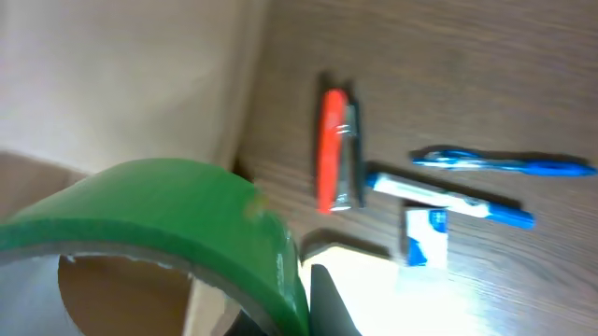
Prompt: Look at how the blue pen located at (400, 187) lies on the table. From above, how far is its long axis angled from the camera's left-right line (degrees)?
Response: 15

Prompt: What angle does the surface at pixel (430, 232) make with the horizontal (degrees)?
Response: 3

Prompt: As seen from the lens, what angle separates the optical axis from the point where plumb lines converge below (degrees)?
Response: 11

